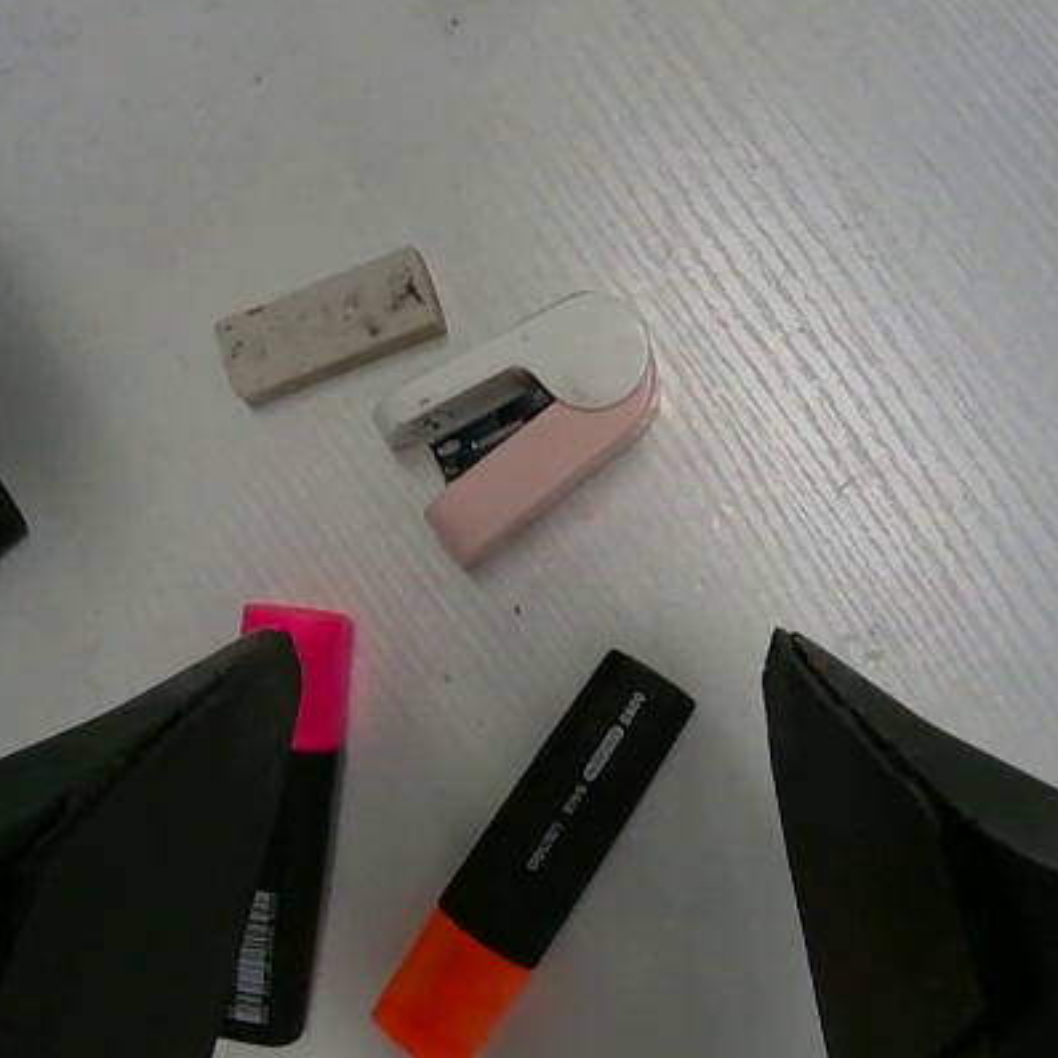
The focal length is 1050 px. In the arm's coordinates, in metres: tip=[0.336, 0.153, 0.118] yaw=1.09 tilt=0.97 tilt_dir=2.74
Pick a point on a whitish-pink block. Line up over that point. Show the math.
Whitish-pink block: pixel (539, 427)
Where the gripper would land: (598, 641)
Gap right in the picture ≈ -0.010 m
Gap up in the picture ≈ 0.048 m
Picture right, in the arm's axes = (cos(yaw), sin(yaw)) = (cos(1.09), sin(1.09)) = (0.462, 0.887)
Picture up, in the arm's axes = (-sin(yaw), cos(yaw)) = (-0.887, 0.462)
Move = gap right · picture right + gap up · picture up = -0.010 · (0.462, 0.887) + 0.048 · (-0.887, 0.462) = (-0.047, 0.013) m
Target = tip + move = (0.336, 0.153) + (-0.047, 0.013) = (0.289, 0.166) m
Distance to move = √((-0.047)² + 0.013²) = 0.049 m
Lined up before the move (within 0.02 m)? 0.049 ≥ 0.02, so no
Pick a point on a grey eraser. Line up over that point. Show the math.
Grey eraser: pixel (329, 323)
Where the gripper would land: (598, 641)
Gap right in the picture ≈ -0.064 m
Gap up in the picture ≈ 0.076 m
Picture right, in the arm's axes = (cos(yaw), sin(yaw)) = (cos(1.09), sin(1.09)) = (0.462, 0.887)
Picture up, in the arm's axes = (-sin(yaw), cos(yaw)) = (-0.887, 0.462)
Move = gap right · picture right + gap up · picture up = -0.064 · (0.462, 0.887) + 0.076 · (-0.887, 0.462) = (-0.097, -0.022) m
Target = tip + move = (0.336, 0.153) + (-0.097, -0.022) = (0.239, 0.131) m
Distance to move = √((-0.097)² + (-0.022)²) = 0.099 m
Lined up before the move (within 0.02 m)? 0.099 ≥ 0.02, so no
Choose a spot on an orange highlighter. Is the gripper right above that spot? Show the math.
Orange highlighter: pixel (534, 886)
Where the gripper would land: (598, 641)
Gap right in the picture ≈ -0.012 m
Gap up in the picture ≈ -0.056 m
Picture right, in the arm's axes = (cos(yaw), sin(yaw)) = (cos(1.09), sin(1.09)) = (0.462, 0.887)
Picture up, in the arm's axes = (-sin(yaw), cos(yaw)) = (-0.887, 0.462)
Move = gap right · picture right + gap up · picture up = -0.012 · (0.462, 0.887) + (-0.056) · (-0.887, 0.462) = (0.044, -0.037) m
Target = tip + move = (0.336, 0.153) + (0.044, -0.037) = (0.380, 0.116) m
Distance to move = √(0.044² + (-0.037)²) = 0.057 m
Lined up (within 0.02 m)? 0.057 ≥ 0.02, so no
